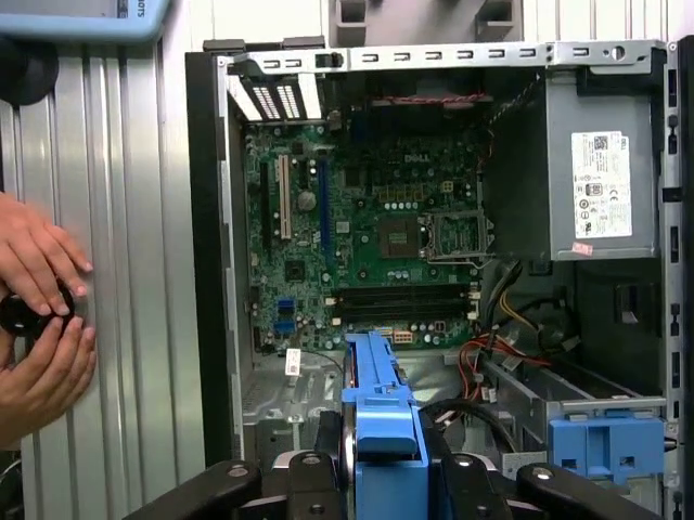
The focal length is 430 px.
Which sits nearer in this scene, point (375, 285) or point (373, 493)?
point (373, 493)

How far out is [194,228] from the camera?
298 millimetres

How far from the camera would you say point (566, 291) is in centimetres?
46.8

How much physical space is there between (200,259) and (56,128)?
12.07 inches

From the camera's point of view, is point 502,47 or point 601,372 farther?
point 601,372

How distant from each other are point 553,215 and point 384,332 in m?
0.208

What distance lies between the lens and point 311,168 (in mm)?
448

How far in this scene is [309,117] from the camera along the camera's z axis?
43.9 cm

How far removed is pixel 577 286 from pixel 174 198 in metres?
0.451

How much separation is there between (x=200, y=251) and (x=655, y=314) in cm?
33.4

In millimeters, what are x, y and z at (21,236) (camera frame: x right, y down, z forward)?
(-322, -29, 419)

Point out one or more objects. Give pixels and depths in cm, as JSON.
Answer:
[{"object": "person", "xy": [41, 374], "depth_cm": 42.5}]

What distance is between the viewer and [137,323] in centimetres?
47.6

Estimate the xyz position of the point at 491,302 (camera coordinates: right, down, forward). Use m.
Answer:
(0.152, 0.039, 0.451)

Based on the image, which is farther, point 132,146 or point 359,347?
point 132,146

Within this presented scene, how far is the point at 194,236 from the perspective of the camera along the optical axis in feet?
0.979

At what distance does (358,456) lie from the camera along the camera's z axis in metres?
0.121

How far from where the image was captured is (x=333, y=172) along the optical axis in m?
0.453
